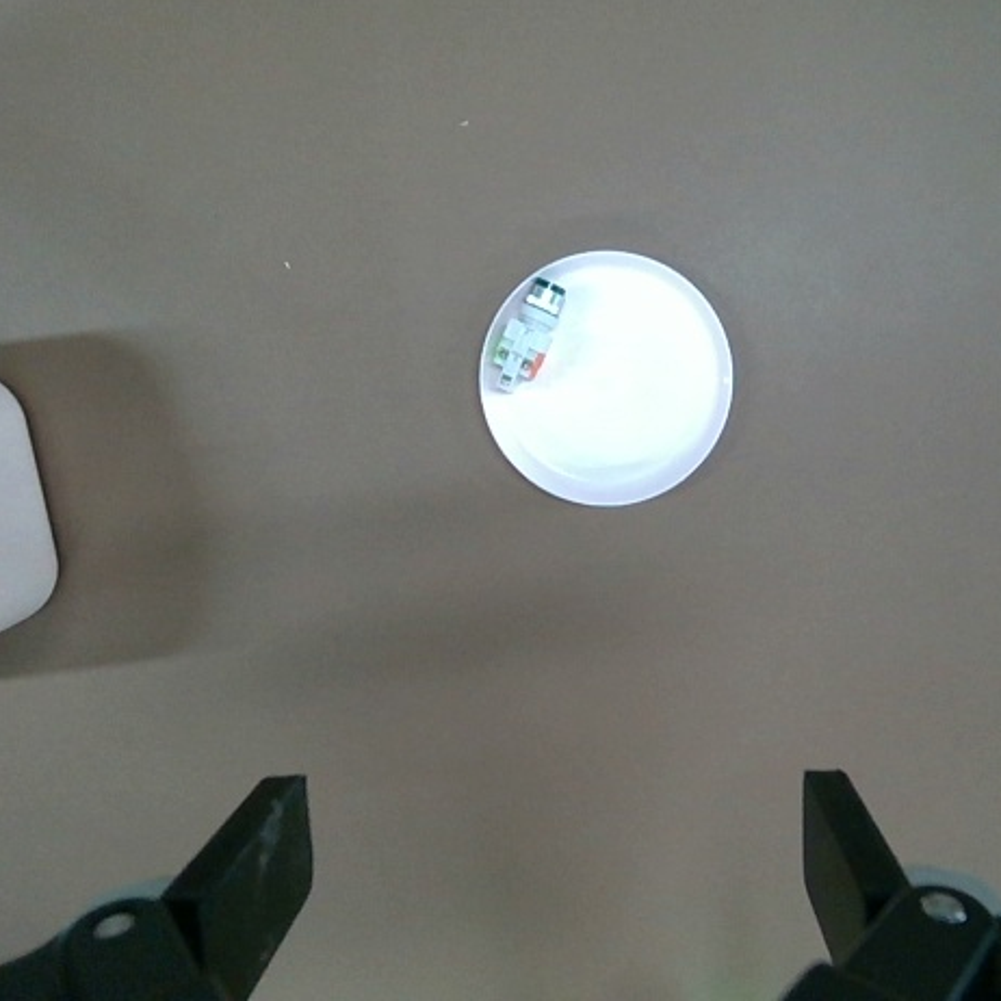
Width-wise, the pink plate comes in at 0.185 m.
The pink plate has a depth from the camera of 0.627 m.
